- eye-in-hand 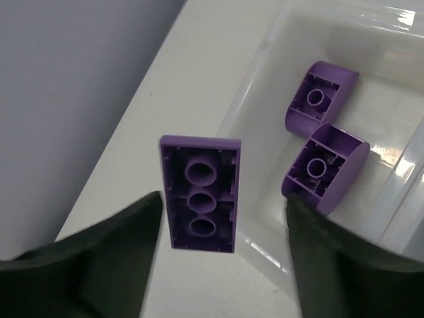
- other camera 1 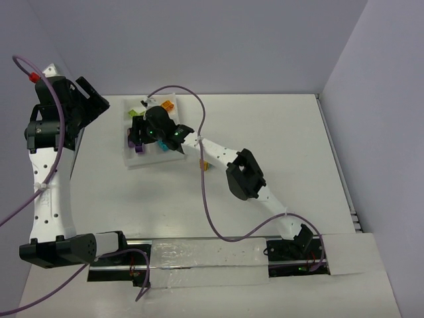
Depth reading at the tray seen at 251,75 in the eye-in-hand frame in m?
0.204 metres

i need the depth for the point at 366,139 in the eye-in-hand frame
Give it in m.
0.223 metres

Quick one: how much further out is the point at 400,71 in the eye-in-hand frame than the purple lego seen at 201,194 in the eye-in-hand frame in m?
0.053 metres

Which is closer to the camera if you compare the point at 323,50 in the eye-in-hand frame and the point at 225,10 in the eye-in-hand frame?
the point at 323,50 in the eye-in-hand frame

